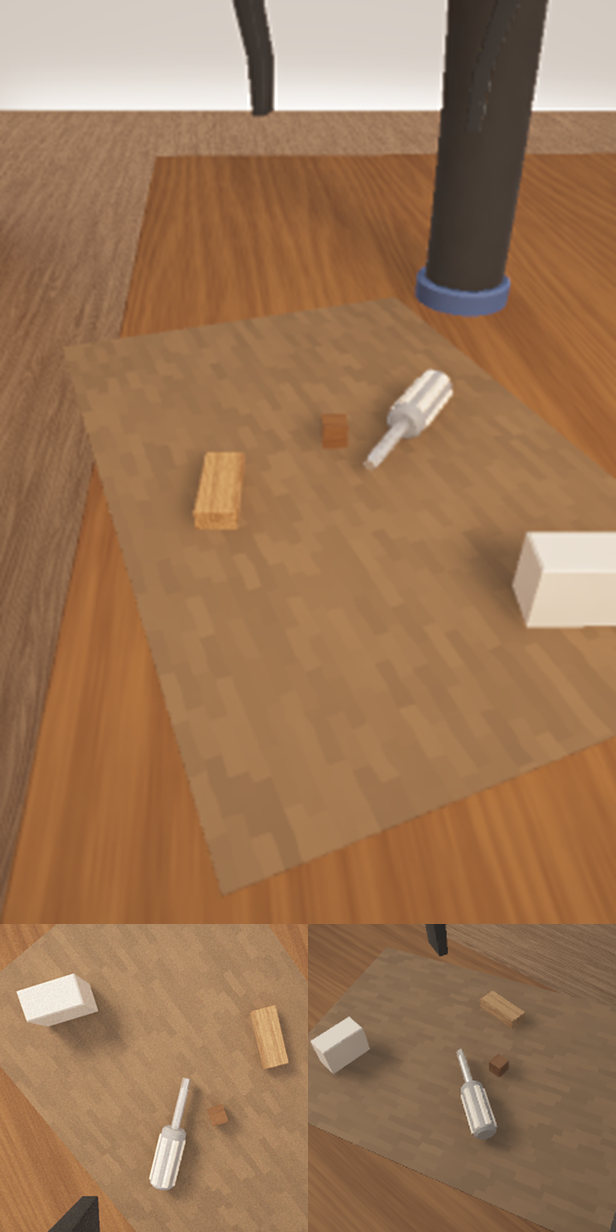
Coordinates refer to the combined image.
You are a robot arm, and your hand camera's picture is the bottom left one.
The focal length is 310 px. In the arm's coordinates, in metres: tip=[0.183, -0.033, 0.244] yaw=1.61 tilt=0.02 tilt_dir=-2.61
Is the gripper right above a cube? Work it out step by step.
Cube: at (217, 1115)
Where the gripper would land: (211, 1122)
Error right in the picture ~ 0.006 m
Error up in the picture ~ 0.011 m
Picture right, in the arm's axes = (cos(yaw), sin(yaw)) = (cos(1.61), sin(1.61)) = (-0.039, 0.999)
Picture up, in the arm's axes = (-sin(yaw), cos(yaw)) = (-0.999, -0.039)
Move = error right * picture right + error up * picture up = 0.006 * (-0.039, 0.999) + 0.011 * (-0.999, -0.039) = (-0.011, 0.006) m
New position = tip + move = (0.183, -0.033) + (-0.011, 0.006) = (0.172, -0.027) m
Length of the move = sqrt((-0.011)**2 + 0.006**2) = 0.013 m
Lined up (within 0.02 m)? 0.013 < 0.02, so yes
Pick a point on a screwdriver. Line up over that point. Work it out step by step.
Screwdriver: at (170, 1146)
Where the gripper would land: (211, 1122)
Error right in the picture ~ -0.043 m
Error up in the picture ~ -0.019 m
Picture right, in the arm's axes = (cos(yaw), sin(yaw)) = (cos(1.61), sin(1.61)) = (-0.039, 0.999)
Picture up, in the arm's axes = (-sin(yaw), cos(yaw)) = (-0.999, -0.039)
Move = error right * picture right + error up * picture up = -0.043 * (-0.039, 0.999) + (-0.019) * (-0.999, -0.039) = (0.021, -0.042) m
New position = tip + move = (0.183, -0.033) + (0.021, -0.042) = (0.204, -0.075) m
Length of the move = sqrt(0.021**2 + (-0.042)**2) = 0.047 m
Lined up before the move (within 0.02 m)? 0.047 >= 0.02, so no
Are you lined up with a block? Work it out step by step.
Block: at (268, 1037)
Where the gripper would land: (211, 1122)
Error right in the picture ~ 0.059 m
Error up in the picture ~ 0.091 m
Picture right, in the arm's axes = (cos(yaw), sin(yaw)) = (cos(1.61), sin(1.61)) = (-0.039, 0.999)
Picture up, in the arm's axes = (-sin(yaw), cos(yaw)) = (-0.999, -0.039)
Move = error right * picture right + error up * picture up = 0.059 * (-0.039, 0.999) + 0.091 * (-0.999, -0.039) = (-0.093, 0.055) m
New position = tip + move = (0.183, -0.033) + (-0.093, 0.055) = (0.090, 0.022) m
Length of the move = sqrt((-0.093)**2 + 0.055**2) = 0.108 m
Lined up (within 0.02 m)? 0.108 >= 0.02, so no
